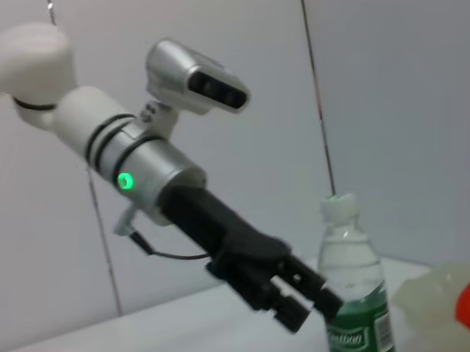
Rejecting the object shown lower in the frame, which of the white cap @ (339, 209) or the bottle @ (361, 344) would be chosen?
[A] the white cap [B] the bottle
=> A
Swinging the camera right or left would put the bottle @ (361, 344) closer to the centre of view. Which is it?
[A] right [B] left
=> A
